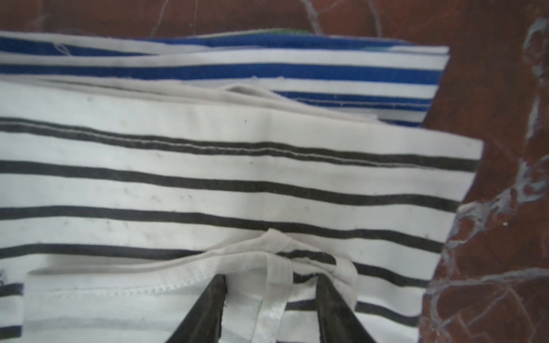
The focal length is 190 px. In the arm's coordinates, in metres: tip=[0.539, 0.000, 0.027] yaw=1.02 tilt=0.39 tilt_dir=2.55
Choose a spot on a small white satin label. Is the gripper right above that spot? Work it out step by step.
Small white satin label: pixel (269, 324)
Where the gripper would land: (269, 282)
Gap right in the image: about -0.001 m
Gap up in the image: about -0.012 m
Image right, in the arm's axes = (cos(yaw), sin(yaw)) = (cos(1.02), sin(1.02)) = (0.523, 0.852)
Image up, in the arm's axes = (-sin(yaw), cos(yaw)) = (-0.852, 0.523)
Move = gap right * image right + gap up * image up = -0.001 * (0.523, 0.852) + (-0.012) * (-0.852, 0.523) = (0.010, -0.007) m
New position = tip + move = (0.539, 0.000) + (0.010, -0.007) = (0.549, -0.007) m
Distance to move = sqrt(0.010^2 + (-0.007)^2) = 0.012 m
Lined up (within 0.02 m)? 0.012 < 0.02, so yes
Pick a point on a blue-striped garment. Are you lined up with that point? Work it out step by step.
Blue-striped garment: pixel (267, 71)
Where the gripper would land: (269, 282)
Gap right in the image: about -0.003 m
Gap up in the image: about 0.089 m
Image right, in the arm's axes = (cos(yaw), sin(yaw)) = (cos(1.02), sin(1.02)) = (0.523, 0.852)
Image up, in the arm's axes = (-sin(yaw), cos(yaw)) = (-0.852, 0.523)
Move = gap right * image right + gap up * image up = -0.003 * (0.523, 0.852) + 0.089 * (-0.852, 0.523) = (-0.077, 0.044) m
New position = tip + move = (0.539, 0.000) + (-0.077, 0.044) = (0.462, 0.044) m
Distance to move = sqrt((-0.077)^2 + 0.044^2) = 0.089 m
Lined up (within 0.02 m)? 0.089 >= 0.02, so no
